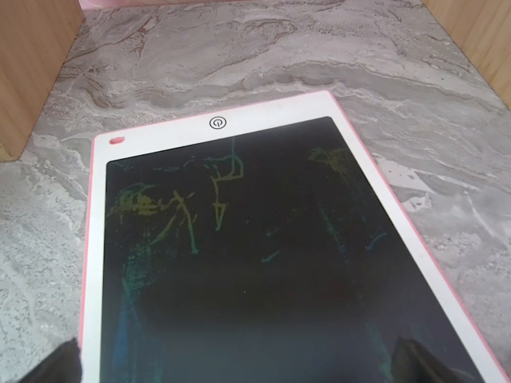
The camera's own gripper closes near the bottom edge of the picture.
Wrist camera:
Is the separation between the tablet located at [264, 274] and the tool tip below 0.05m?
No
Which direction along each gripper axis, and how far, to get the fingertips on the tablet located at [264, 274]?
Right 0.015m, then down 0.035m, then forward 0.072m
